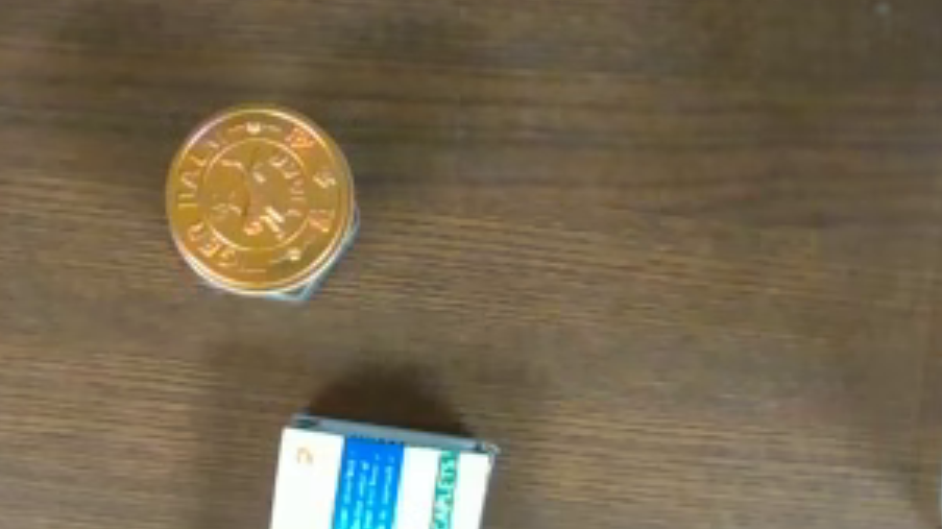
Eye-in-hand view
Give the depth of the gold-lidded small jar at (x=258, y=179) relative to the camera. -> About 213 mm
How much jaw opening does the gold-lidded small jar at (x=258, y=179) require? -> About 40 mm
